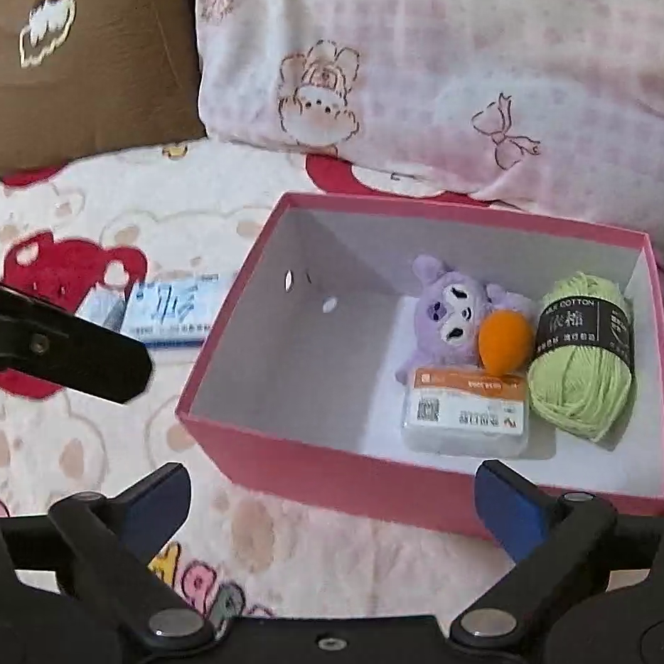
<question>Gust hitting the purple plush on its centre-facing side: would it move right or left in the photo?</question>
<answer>Right</answer>
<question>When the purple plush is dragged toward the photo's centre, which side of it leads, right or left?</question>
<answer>Left</answer>
